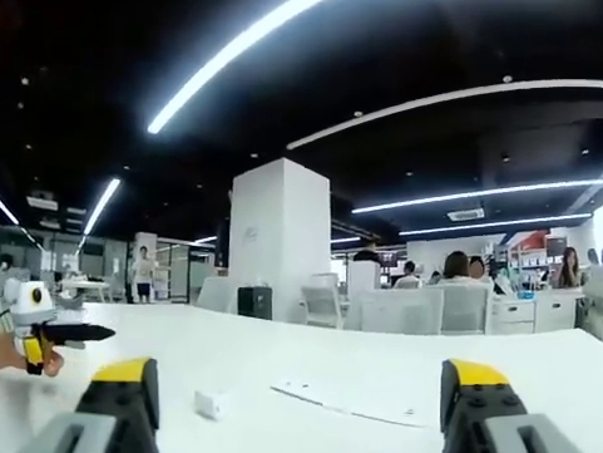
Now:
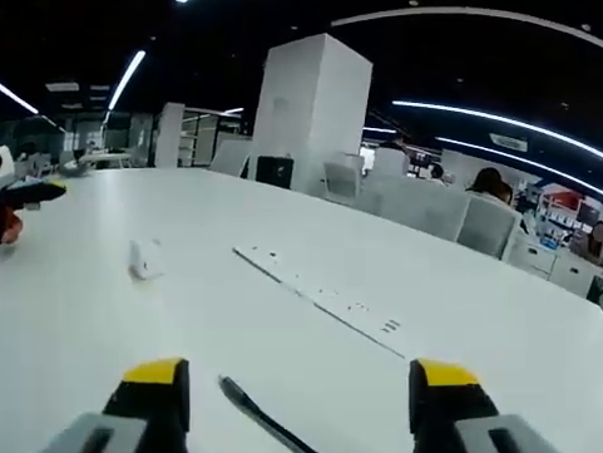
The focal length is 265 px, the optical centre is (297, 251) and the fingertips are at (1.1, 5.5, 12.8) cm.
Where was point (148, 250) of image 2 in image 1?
[217, 399]
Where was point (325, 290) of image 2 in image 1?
[354, 402]
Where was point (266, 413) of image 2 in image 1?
out of view
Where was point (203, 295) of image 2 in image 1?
[272, 424]
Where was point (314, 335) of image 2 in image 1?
[362, 431]
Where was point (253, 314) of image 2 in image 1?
[316, 429]
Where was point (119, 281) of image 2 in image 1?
[195, 422]
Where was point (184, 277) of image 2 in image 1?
[248, 414]
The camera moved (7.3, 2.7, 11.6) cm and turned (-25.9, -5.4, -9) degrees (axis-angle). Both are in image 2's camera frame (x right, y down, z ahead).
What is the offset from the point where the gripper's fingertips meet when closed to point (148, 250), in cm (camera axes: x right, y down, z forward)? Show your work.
In image 1: (217, 399)
Lens distortion: noticeable, but triangulation still works here
Without the rotation = (217, 399) rotated by (25.9, 5.4, 9) degrees = (241, 255)
Shift in x = 241 − 148 = 93 px
Pixels from centre = 241 − 297 = -56 px
Depth = (focal length × move right − pixels from centre × move ahead) / shift = (265 × 7.3 − (-56) × 11.6) / 93 = (1934.5 − (-649.6)) / 93 = 2584.1 / 93 = 27.8 cm
Right of the camera ≈ -17.7 cm
Down from the camera ≈ -0.1 cm
Offset = (right, down, depth) − fingertips = (-17.7, -0.1, 27.8) − (1.1, 5.5, 12.8) = (-18.8, -5.6, 15.0) cm
Between the fingers? no
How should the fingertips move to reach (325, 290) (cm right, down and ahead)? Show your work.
In image 1: (354, 402)
Lens distortion: too large to triangulate
Depth by eye ≈ 31.7 cm
Right of the camera = (x − centre x) × depth / focal length = (325 − 297) × 31.7 / 265 = 3.3 cm
Down from the camera = (y − centre y) × depth / focal length = (290 − 251) × 31.7 / 265 = 4.7 cm
Offset = (right, down, depth) − fingertips = (3.3, 4.7, 31.7) − (1.1, 5.5, 12.8) = (2.2, -0.8, 18.9) cm
Between the fingers? no
